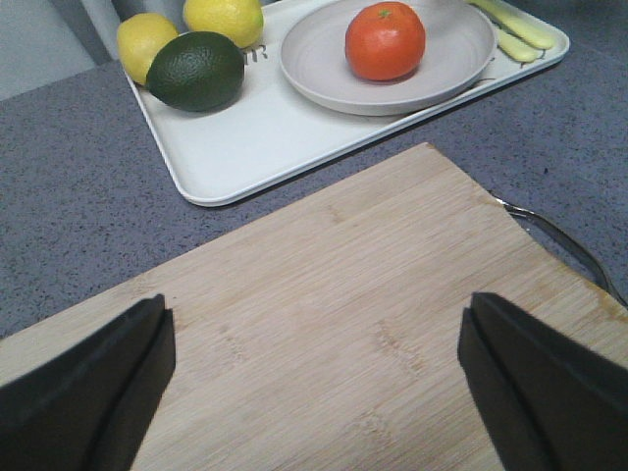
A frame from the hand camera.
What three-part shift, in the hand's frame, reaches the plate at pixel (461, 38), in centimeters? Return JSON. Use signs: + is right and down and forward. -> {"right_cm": 15.1, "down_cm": -6.7, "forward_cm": 41.0}
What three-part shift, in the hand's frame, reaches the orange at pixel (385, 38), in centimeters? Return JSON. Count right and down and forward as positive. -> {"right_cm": 6.3, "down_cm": -6.8, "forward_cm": 32.9}
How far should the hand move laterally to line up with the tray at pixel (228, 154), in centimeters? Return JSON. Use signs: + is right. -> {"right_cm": -6.7}
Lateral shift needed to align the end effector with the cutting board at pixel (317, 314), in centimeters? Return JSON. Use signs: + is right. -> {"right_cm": 0.4}
